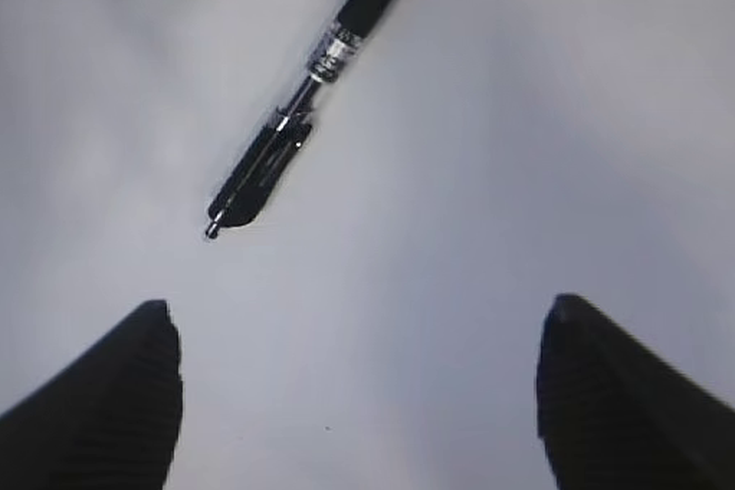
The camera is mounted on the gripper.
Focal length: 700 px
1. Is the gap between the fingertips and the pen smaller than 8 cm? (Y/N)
N.
